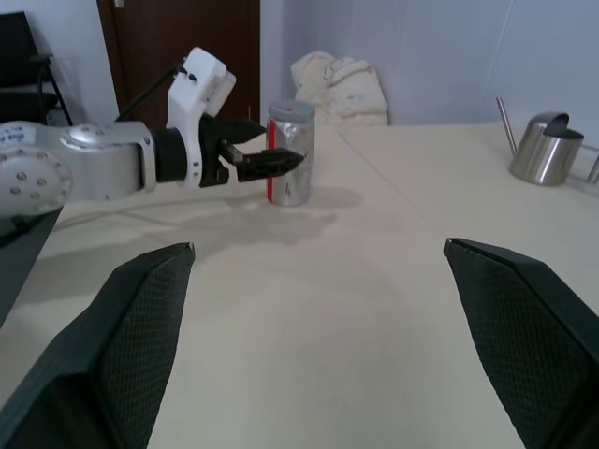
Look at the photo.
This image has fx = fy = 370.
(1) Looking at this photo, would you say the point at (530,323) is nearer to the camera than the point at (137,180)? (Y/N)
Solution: Y
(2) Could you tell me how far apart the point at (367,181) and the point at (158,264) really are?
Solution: 446 millimetres
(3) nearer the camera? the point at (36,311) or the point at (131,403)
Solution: The point at (131,403)
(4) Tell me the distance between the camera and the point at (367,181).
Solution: 498 millimetres
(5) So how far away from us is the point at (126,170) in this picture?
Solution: 287 millimetres
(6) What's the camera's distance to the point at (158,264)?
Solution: 76 millimetres
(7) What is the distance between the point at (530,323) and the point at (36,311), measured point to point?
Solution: 320 millimetres
